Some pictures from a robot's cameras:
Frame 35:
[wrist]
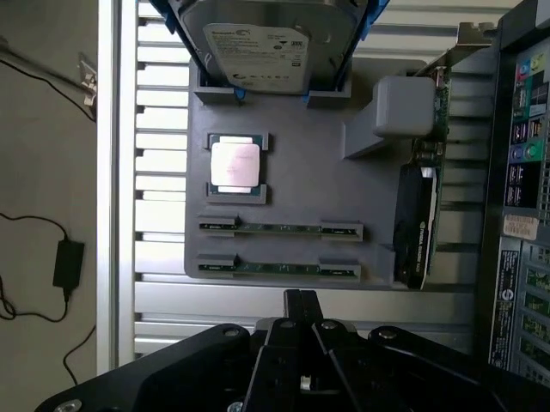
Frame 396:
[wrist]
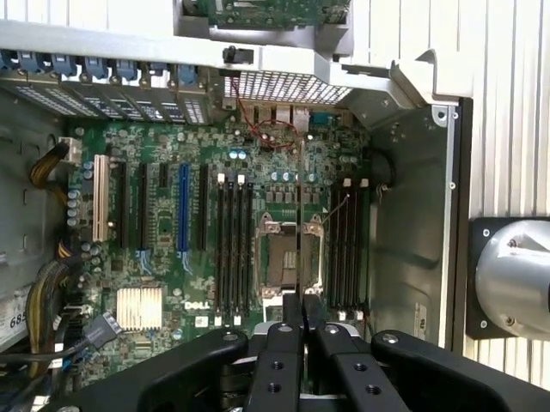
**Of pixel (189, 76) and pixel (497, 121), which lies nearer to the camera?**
Looks like pixel (189, 76).

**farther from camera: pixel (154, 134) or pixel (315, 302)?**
Pixel (154, 134), I'd say.

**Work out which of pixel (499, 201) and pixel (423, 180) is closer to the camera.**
Pixel (423, 180), it seems.

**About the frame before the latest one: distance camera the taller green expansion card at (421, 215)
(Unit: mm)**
Looks like 238 millimetres.

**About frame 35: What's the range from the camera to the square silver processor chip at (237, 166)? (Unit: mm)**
Its depth is about 297 millimetres.

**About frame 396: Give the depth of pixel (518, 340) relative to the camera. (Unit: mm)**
Maybe 443 millimetres.

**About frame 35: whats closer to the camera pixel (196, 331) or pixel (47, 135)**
Pixel (196, 331) is the nearer one.

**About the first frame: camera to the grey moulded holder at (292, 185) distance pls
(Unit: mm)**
The camera is 310 millimetres from the grey moulded holder at (292, 185).

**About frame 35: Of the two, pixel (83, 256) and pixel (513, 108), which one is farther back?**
Pixel (83, 256), by depth.

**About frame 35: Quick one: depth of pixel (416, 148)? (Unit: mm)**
Approximately 257 millimetres.

